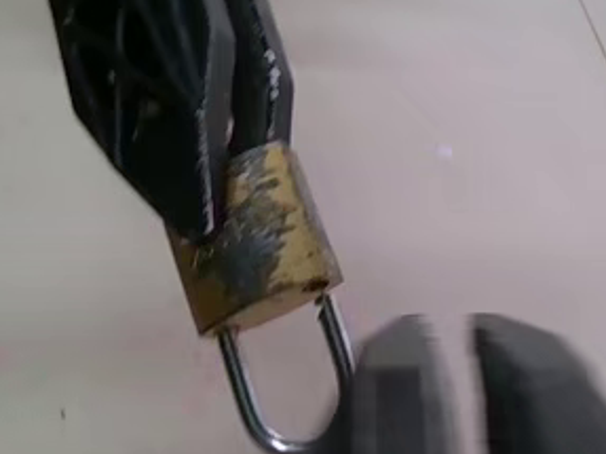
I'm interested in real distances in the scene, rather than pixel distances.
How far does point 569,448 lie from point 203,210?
0.216ft

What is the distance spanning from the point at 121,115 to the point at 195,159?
1.4cm

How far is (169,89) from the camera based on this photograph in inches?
4.72

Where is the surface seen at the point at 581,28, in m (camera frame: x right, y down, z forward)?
(0.112, -0.080, 0.336)

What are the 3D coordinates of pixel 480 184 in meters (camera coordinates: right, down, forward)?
(0.057, -0.013, 0.266)

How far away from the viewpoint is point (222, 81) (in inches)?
4.84

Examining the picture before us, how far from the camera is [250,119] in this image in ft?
0.426

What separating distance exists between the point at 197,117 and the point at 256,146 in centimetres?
1.1

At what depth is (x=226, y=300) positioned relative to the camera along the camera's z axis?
11.8cm

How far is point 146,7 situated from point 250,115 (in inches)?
0.83

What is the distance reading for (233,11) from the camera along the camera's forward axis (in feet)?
0.456

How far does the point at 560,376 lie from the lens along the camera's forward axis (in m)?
0.077

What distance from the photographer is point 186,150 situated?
4.71 inches

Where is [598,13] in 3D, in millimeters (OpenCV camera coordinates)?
(123, -88, 346)

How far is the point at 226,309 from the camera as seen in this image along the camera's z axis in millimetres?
118

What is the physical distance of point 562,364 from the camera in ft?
0.260
